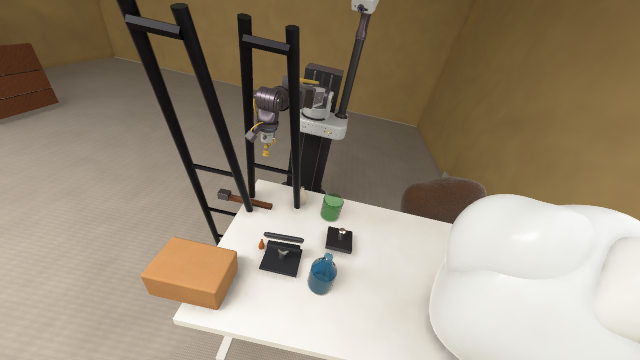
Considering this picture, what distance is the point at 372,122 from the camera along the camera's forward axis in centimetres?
458.7

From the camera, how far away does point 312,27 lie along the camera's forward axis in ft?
13.59

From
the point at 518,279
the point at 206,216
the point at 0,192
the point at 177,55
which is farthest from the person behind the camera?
the point at 177,55

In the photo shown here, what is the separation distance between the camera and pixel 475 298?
1.917 feet

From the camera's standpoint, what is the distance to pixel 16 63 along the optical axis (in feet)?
8.12

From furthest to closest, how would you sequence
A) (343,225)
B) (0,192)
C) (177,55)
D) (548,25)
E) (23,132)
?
(177,55) > (23,132) > (548,25) > (0,192) > (343,225)

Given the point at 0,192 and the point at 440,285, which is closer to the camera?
the point at 440,285

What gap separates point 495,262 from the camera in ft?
1.84

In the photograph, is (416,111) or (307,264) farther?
(416,111)

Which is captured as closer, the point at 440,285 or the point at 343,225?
the point at 440,285

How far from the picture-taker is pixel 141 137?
2758mm

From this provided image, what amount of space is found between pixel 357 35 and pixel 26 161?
120.92 inches

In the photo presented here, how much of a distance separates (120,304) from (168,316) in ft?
0.96

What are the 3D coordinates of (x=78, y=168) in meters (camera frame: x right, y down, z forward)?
(-2.255, -0.107, 2.179)

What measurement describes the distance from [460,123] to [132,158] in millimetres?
4024

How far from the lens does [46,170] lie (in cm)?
208.8

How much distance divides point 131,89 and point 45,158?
2049 millimetres

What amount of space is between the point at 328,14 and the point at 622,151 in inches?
160.91

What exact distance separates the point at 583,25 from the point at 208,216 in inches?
120.04

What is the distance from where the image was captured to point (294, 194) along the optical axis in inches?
44.33

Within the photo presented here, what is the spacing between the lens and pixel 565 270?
0.50 m

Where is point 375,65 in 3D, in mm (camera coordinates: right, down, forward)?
(1036, -2136, 4353)

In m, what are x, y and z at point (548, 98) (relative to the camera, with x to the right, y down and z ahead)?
(1.926, -0.687, 1.966)
